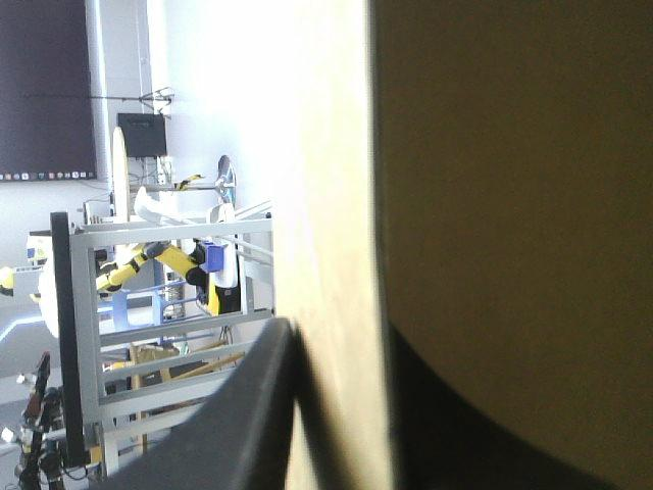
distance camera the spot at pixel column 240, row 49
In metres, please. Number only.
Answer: 3.540
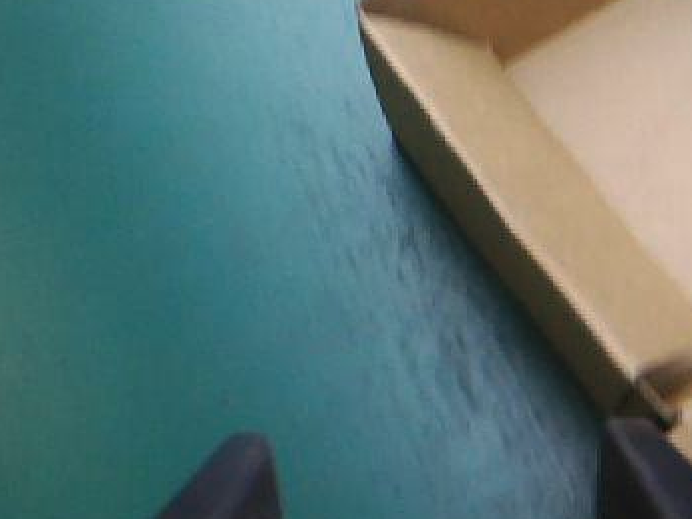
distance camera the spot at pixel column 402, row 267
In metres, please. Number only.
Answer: 0.460
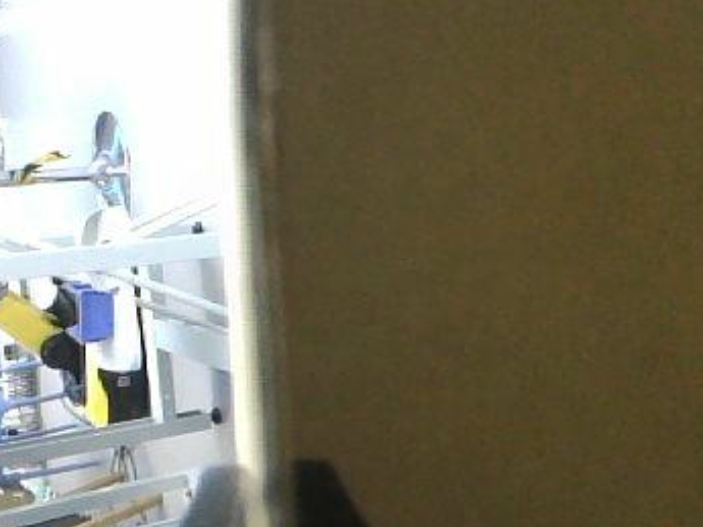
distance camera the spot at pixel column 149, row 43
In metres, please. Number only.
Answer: 3.364
